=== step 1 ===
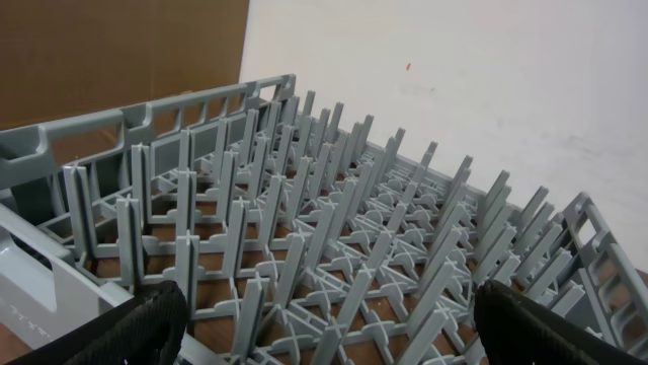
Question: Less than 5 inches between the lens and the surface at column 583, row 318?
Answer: No

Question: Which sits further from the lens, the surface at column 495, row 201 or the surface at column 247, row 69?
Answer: the surface at column 247, row 69

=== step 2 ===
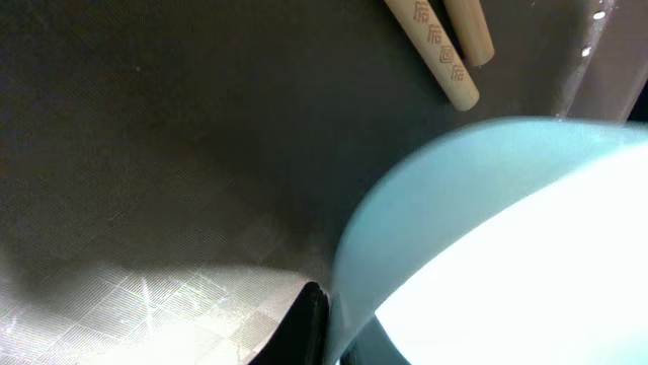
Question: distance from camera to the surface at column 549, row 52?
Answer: It's about 4.6 inches away.

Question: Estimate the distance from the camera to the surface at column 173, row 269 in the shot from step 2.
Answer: Around 3.4 inches.

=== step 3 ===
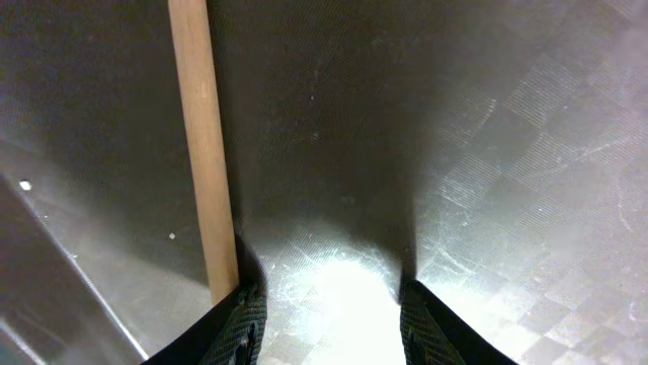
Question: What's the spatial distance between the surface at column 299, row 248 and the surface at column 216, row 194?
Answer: They're about 1.0 inches apart.

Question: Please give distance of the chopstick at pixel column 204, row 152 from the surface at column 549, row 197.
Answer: Straight line: 3.4 inches.

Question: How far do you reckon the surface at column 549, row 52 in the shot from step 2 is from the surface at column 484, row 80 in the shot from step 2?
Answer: Roughly 1.2 inches.

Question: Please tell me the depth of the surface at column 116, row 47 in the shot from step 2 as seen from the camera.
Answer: 2.4 inches.

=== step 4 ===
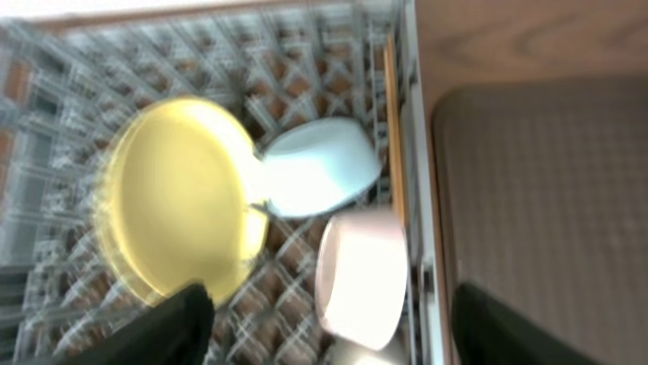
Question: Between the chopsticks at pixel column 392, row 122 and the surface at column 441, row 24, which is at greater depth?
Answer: The surface at column 441, row 24 sits farther back.

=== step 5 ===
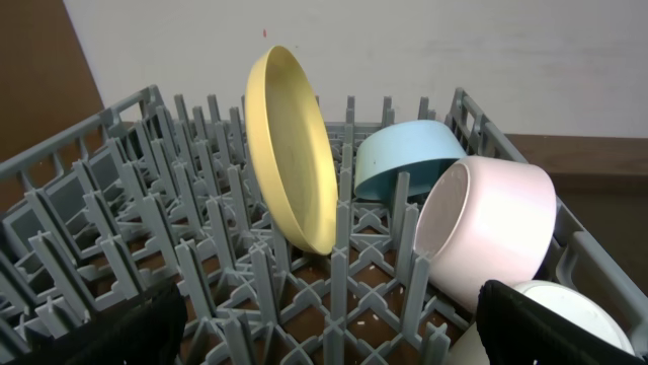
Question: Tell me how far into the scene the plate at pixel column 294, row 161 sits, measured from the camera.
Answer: The depth is 12.9 inches.

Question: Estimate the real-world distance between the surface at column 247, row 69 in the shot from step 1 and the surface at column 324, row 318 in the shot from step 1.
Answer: Roughly 23.2 inches.

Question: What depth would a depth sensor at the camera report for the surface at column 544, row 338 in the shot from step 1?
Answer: The camera is 2.6 inches from the surface at column 544, row 338 in the shot from step 1.

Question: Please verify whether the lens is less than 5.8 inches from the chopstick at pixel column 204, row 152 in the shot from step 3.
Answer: Yes

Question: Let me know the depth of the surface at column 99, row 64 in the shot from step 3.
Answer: Approximately 2.7 inches.

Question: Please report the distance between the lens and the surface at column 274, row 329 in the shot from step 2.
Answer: Its depth is about 4.4 inches.

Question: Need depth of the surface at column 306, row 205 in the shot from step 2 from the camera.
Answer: The depth is 3.8 inches.

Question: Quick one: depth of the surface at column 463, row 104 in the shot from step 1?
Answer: The depth is 21.5 inches.

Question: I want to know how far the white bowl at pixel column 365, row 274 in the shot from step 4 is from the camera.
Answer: Roughly 9.6 inches.

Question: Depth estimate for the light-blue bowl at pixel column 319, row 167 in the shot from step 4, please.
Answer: It's roughly 10.8 inches from the lens.

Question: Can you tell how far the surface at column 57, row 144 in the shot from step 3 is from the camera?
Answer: The surface at column 57, row 144 in the shot from step 3 sits about 3.0 inches away.

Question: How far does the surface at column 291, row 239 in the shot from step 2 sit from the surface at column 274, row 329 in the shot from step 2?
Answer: Roughly 1.4 inches.

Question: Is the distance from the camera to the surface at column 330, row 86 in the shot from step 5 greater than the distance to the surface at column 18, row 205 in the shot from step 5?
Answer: Yes

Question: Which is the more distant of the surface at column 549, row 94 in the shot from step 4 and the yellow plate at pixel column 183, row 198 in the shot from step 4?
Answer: The surface at column 549, row 94 in the shot from step 4, by depth.

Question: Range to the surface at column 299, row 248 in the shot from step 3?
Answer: 3.6 inches.

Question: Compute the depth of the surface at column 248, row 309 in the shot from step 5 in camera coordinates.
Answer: Somewhere near 10.6 inches.

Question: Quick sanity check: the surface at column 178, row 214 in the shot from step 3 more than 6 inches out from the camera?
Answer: No

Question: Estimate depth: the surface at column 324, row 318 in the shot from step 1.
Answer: Around 10.8 inches.

